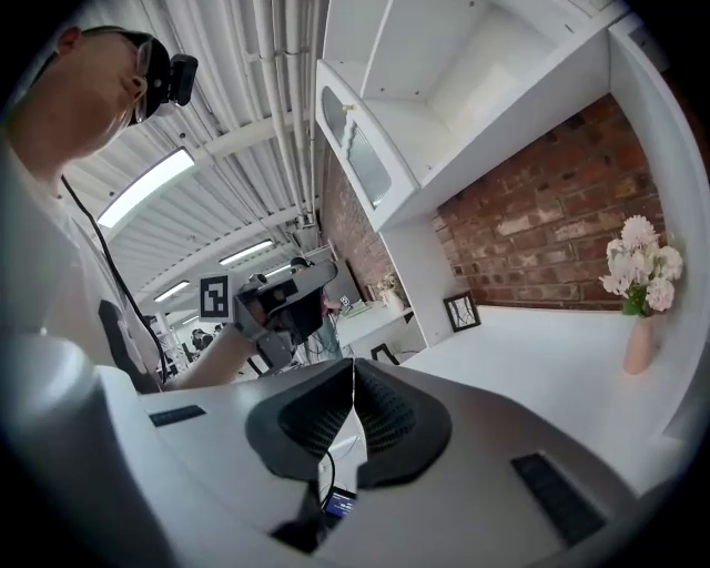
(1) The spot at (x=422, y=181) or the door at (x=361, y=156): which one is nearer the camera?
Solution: The spot at (x=422, y=181).
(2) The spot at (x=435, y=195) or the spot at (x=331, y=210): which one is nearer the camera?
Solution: The spot at (x=435, y=195).
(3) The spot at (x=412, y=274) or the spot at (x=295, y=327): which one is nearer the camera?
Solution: The spot at (x=295, y=327).
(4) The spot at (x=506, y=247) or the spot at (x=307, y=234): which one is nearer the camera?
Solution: The spot at (x=506, y=247).
